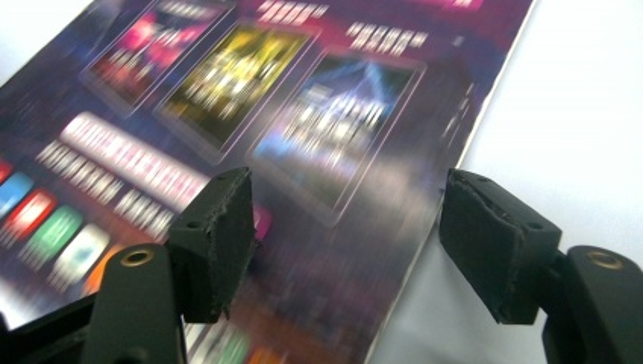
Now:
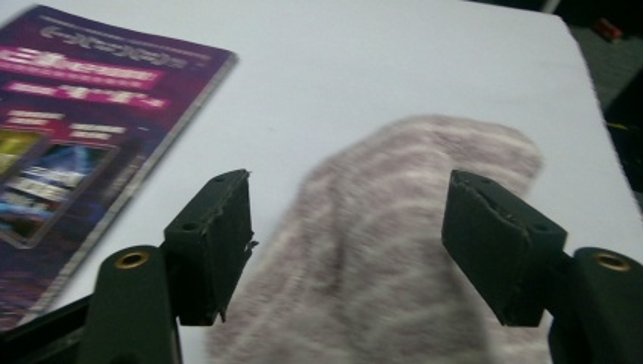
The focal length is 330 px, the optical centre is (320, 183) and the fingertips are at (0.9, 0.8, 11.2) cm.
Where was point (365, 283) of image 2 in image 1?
out of view
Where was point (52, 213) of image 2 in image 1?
[355, 163]
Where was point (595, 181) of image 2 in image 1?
out of view
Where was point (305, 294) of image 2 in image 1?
out of view
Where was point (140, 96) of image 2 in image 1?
out of view
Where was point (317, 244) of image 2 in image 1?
out of view
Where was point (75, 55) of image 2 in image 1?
out of view
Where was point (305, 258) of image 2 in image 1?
out of view
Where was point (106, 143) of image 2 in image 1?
[408, 59]
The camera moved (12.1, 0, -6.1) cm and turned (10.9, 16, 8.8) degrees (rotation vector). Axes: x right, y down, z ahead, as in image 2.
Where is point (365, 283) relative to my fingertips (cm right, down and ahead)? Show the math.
Same point in image 1: out of view, so can't triangulate
Estimated depth: about 12.7 cm
Right of the camera = (x - centre x) * depth / focal length = (365 - 320) * 12.7 / 330 = 1.7 cm
Down from the camera = (y - centre y) * depth / focal length = (283 - 183) * 12.7 / 330 = 3.8 cm
Offset = (right, down, depth) - fingertips = (1.7, 3.8, 12.7) - (0.9, 0.8, 11.2) = (0.8, 3.0, 1.5) cm
Is that point where the fingertips would close? no
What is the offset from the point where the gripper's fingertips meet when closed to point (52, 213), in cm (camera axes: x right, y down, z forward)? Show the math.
Same point in image 1: (355, 163)
Lens distortion: small
With the camera's turn undone = (355, 163) rotated by (-10.9, -16, -8.8) degrees = (264, 228)
Shift in x = 264 - 52 = 212 px
Pixels from centre = 264 - 320 = -56 px
Depth = (focal length * move right - pixels from centre * move ahead) / shift = (330 * 12.1 - (-56) * (-6.1)) / 212 = (3993 - 341.6) / 212 = 3651.4 / 212 = 17.2 cm
Right of the camera = (x - centre x) * depth / focal length = (52 - 320) * 17.2 / 330 = -14.0 cm
Down from the camera = (y - centre y) * depth / focal length = (213 - 183) * 17.2 / 330 = 1.6 cm
Offset = (right, down, depth) - fingertips = (-14.0, 1.6, 17.2) - (0.9, 0.8, 11.2) = (-14.9, 0.8, 6.0) cm
Is that point where the fingertips would close? no
